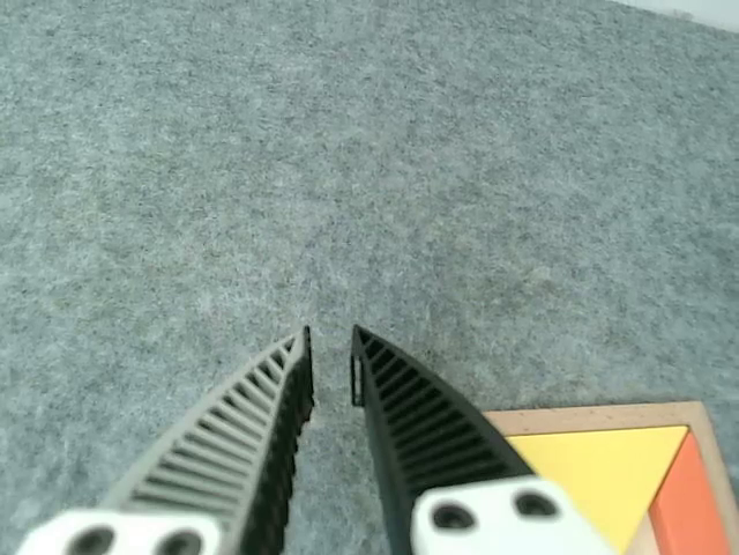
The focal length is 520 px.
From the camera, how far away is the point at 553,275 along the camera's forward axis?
9.95 inches

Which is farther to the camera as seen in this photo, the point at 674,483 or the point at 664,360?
the point at 664,360

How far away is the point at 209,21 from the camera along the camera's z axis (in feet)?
0.93

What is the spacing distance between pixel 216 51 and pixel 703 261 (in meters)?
0.28

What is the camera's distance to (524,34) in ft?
1.06

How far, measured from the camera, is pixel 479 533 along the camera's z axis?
0.07 metres

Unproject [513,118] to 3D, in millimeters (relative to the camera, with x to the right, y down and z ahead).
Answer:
(81, -89, 291)

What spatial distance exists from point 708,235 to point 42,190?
1.077ft

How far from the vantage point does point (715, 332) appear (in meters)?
0.26

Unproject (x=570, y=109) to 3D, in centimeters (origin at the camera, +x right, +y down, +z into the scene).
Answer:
(11.7, -9.8, 30.2)

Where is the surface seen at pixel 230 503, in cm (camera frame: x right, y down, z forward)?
(-2.1, 3.4, 7.9)

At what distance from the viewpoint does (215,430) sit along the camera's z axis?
0.310 feet

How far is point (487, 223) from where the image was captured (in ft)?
0.85

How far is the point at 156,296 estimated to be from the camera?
0.704ft

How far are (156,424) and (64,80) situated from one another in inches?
6.81

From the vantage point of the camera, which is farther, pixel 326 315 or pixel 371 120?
pixel 371 120

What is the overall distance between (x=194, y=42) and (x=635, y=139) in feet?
0.82

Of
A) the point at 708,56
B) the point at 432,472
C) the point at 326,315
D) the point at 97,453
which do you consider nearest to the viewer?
the point at 432,472

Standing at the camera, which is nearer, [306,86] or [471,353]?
[471,353]

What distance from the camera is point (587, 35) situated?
1.089ft

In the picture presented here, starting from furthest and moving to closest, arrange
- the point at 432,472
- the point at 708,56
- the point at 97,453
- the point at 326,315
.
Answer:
the point at 708,56
the point at 326,315
the point at 97,453
the point at 432,472

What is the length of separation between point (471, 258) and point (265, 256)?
3.81 inches
